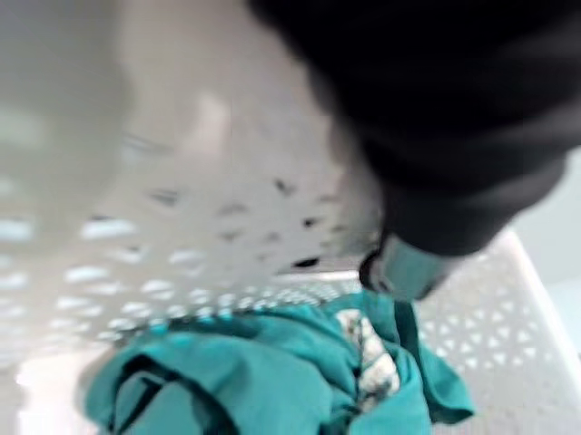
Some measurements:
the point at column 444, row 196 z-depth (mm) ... 52
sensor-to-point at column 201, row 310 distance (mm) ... 109
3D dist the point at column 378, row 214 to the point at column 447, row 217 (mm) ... 16
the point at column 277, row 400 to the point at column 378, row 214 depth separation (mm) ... 37
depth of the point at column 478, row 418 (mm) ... 167
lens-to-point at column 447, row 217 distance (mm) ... 57
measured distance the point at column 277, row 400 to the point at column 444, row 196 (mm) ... 96
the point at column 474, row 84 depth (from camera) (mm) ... 37
